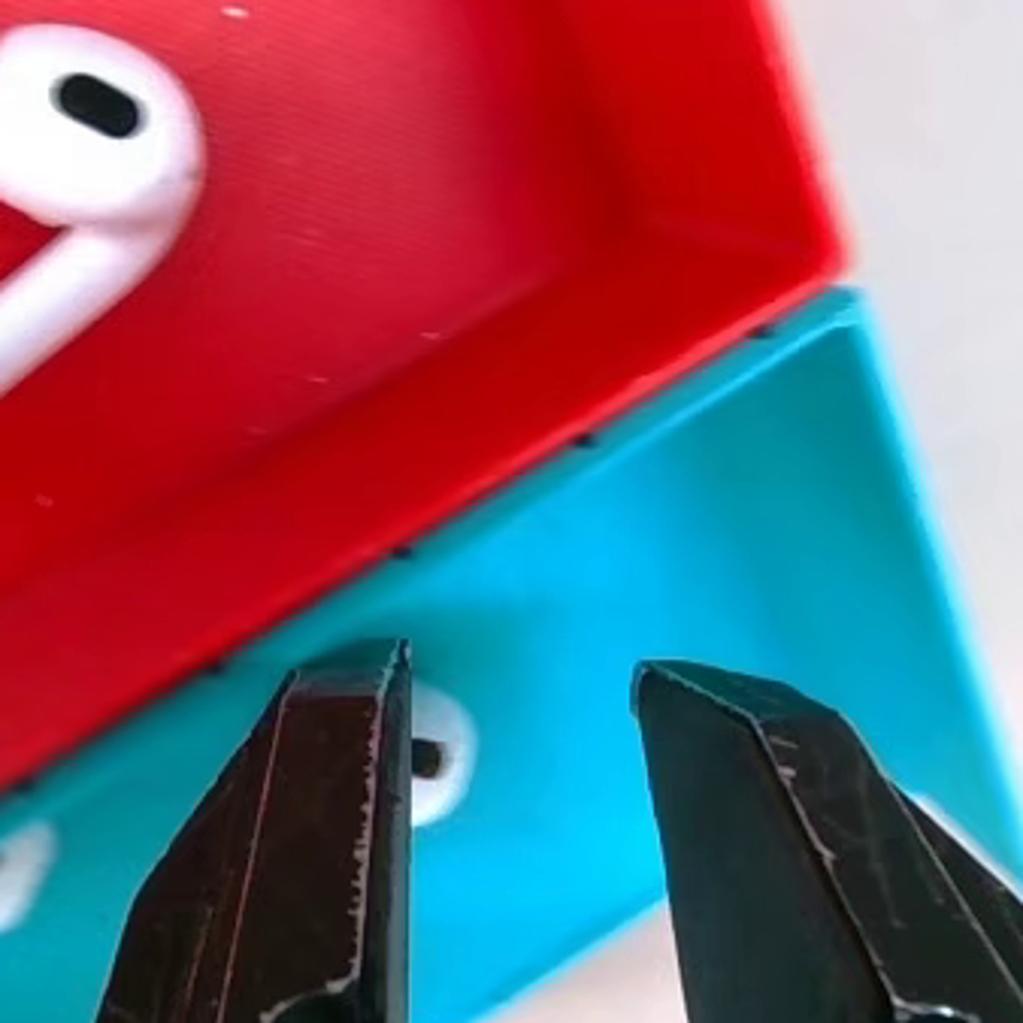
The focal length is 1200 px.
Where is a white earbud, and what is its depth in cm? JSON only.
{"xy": [59, 195], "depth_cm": 9.2}
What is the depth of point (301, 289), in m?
0.11
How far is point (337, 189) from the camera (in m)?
0.11
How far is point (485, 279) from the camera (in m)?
0.12
